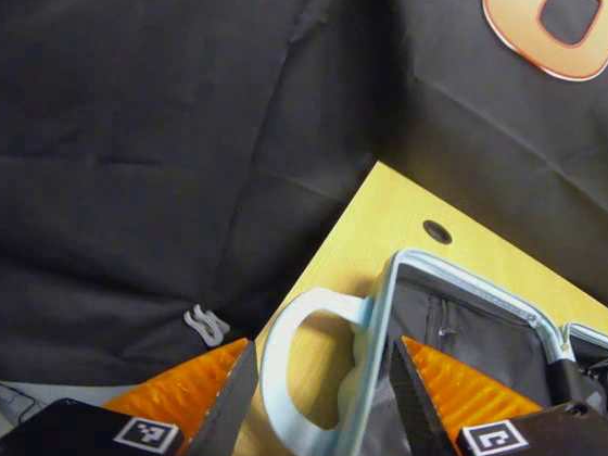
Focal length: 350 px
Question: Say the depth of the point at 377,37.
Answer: 50.7 cm from the camera.

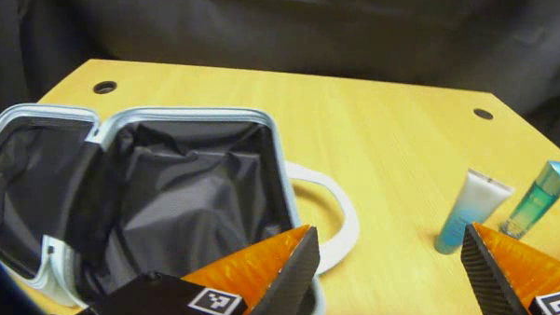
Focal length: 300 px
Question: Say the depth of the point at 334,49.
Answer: 62.0 cm from the camera.

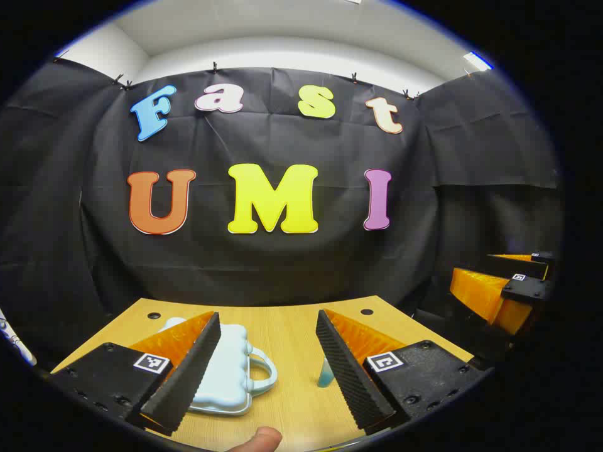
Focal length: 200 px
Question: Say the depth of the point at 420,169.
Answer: 85.0 cm from the camera.

